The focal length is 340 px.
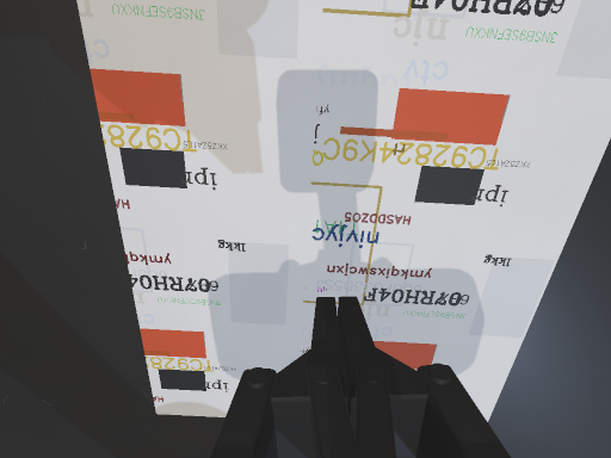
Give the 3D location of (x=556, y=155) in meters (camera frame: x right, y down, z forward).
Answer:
(0.106, -0.031, 0.143)

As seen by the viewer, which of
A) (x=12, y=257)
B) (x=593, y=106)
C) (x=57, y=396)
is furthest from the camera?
(x=57, y=396)

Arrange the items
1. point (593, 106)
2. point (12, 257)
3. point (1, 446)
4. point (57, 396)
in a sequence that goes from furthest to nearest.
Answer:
point (1, 446)
point (57, 396)
point (12, 257)
point (593, 106)

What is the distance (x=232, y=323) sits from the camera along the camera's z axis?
0.18 m

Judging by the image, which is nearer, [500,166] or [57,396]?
[500,166]

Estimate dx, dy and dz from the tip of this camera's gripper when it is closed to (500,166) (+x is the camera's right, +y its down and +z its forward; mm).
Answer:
(73, -58, 35)

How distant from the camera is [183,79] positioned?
133 mm

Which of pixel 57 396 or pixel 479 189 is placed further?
pixel 57 396

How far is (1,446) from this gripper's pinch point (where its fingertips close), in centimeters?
27.6

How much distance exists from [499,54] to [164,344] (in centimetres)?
21.0

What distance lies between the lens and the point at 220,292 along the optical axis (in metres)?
0.18

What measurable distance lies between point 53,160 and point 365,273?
150 millimetres

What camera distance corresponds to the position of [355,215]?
0.16 meters

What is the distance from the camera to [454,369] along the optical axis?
19.6 centimetres

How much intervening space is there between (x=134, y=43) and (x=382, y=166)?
0.11 meters

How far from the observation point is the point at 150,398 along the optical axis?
0.21 m

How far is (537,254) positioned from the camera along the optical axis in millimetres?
164

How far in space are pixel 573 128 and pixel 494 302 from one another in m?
0.09

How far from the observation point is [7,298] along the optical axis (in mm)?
179

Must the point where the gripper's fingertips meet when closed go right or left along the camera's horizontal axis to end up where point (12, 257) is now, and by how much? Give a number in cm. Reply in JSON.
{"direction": "left", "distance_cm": 15.5}

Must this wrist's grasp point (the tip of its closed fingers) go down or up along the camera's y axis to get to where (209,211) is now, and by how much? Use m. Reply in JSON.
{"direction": "up", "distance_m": 0.039}

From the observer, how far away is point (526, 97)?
13.4cm

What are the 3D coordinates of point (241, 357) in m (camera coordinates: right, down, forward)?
(-0.036, 0.073, 0.194)

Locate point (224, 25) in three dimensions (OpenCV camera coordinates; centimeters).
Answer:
(-3.0, -7.5, 12.5)

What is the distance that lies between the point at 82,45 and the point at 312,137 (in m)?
0.09

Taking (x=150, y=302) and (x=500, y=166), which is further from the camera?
(x=150, y=302)

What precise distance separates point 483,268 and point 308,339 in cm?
9.8
